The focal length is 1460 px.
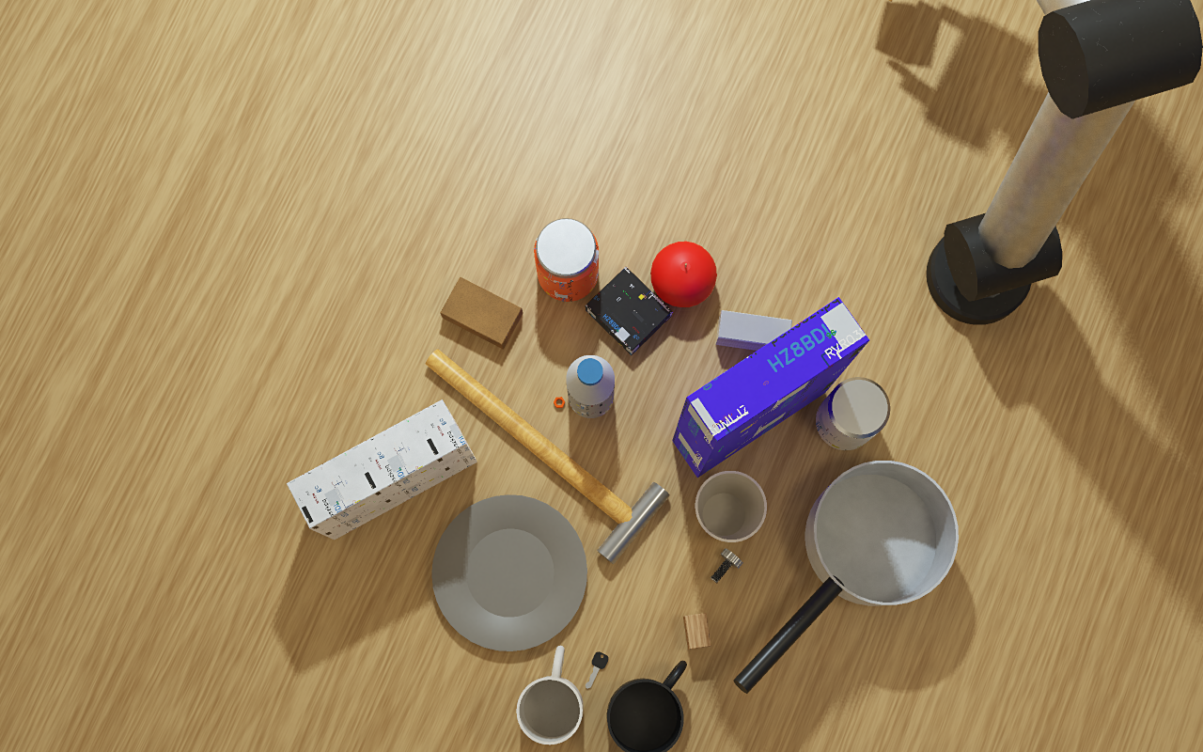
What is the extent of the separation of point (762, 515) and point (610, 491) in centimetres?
20.1

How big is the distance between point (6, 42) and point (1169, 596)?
165.3cm

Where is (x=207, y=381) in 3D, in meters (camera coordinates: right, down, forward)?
(-0.498, 0.007, 1.848)

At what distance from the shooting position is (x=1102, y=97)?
1.281 m

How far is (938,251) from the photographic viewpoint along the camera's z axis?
1845mm

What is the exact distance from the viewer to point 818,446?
1.833 metres

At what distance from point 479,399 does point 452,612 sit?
263 mm

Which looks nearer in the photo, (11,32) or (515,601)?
(515,601)

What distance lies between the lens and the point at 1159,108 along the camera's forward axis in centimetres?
191.9

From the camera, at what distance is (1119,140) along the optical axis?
6.268ft

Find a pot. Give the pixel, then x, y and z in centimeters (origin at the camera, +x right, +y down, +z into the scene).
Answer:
(869, 547), at (33.1, 21.2, 180.5)

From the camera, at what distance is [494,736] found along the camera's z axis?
176.6cm

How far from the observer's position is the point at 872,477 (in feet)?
5.977

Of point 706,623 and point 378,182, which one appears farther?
point 378,182

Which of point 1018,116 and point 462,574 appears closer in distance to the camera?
point 462,574

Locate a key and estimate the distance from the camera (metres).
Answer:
(597, 666), 1.779 metres

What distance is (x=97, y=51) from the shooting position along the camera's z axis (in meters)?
1.932

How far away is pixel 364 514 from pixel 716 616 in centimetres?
44.6

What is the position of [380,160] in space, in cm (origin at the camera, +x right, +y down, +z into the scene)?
(-28.8, -28.1, 190.4)
